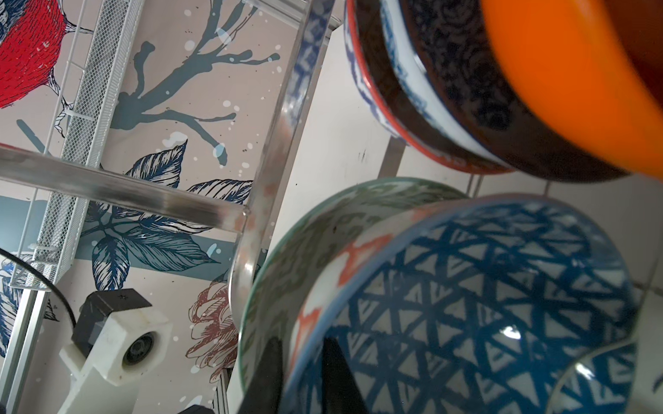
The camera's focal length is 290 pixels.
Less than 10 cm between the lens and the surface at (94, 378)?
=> No
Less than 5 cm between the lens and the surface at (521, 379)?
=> No
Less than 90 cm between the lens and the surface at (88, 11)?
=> Yes
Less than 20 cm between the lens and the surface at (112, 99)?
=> No
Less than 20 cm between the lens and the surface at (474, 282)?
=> Yes
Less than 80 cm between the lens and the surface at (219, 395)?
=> Yes
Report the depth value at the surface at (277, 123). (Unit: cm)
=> 14.5
